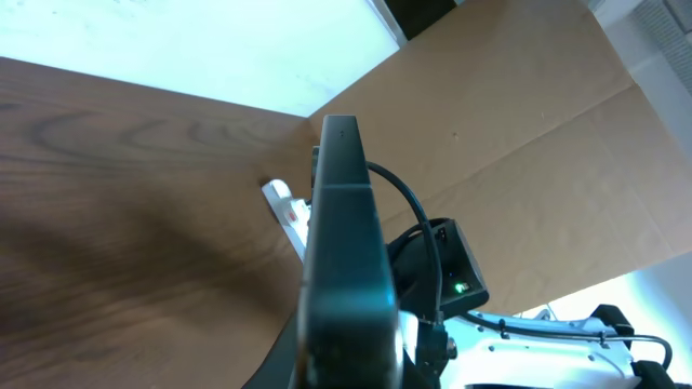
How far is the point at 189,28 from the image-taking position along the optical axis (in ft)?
1.70

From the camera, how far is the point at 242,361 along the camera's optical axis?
463mm

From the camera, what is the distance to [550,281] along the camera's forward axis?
3.003 ft

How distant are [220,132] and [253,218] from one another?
0.19m

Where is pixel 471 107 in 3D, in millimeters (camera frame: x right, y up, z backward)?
(333, 237, -948)

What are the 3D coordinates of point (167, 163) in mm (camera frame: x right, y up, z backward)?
(-276, 48, -531)

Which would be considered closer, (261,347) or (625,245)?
(261,347)

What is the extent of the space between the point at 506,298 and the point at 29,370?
979mm

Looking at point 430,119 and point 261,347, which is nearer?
point 261,347

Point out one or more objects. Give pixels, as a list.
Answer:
- phone (346, 238)

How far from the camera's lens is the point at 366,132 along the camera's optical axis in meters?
1.07

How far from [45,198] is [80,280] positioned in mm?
95

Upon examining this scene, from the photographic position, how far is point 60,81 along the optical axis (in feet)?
1.46

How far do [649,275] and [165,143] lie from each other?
323.4cm

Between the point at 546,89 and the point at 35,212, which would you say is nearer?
the point at 35,212

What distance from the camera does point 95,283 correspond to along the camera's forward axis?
1.180ft

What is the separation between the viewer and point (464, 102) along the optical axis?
3.132 ft

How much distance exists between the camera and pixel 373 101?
41.46 inches
